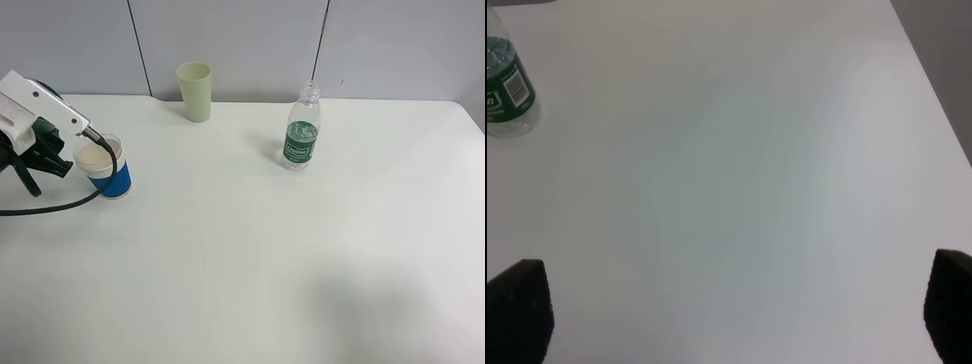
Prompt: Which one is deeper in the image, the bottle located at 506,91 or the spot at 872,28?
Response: the spot at 872,28

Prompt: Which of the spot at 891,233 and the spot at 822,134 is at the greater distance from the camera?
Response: the spot at 822,134

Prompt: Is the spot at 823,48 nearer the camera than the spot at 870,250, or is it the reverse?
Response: the spot at 870,250

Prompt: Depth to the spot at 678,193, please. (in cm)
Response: 41.2 cm

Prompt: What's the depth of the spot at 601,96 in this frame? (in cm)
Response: 48.5 cm

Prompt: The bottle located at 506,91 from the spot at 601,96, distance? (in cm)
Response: 11.4 cm

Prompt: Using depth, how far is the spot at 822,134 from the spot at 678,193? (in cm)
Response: 15.7 cm

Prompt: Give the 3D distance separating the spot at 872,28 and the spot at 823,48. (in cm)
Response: 7.5 cm

